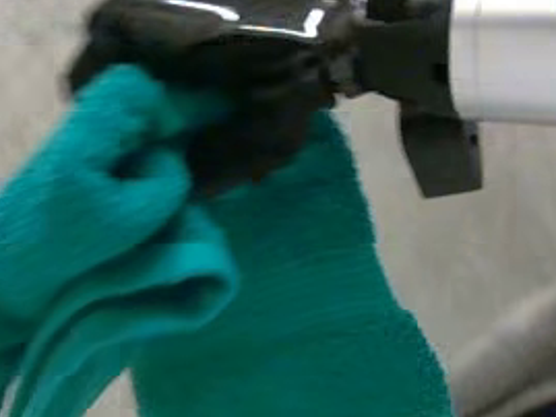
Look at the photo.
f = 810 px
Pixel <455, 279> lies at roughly 126.9 cm from the camera.
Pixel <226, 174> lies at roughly 31.7 cm from the camera.
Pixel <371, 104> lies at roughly 124.4 cm from the camera.
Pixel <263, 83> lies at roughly 31.0 cm from the camera.
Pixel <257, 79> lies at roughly 30.9 cm from the camera.
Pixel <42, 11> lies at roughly 85.9 cm from the camera.
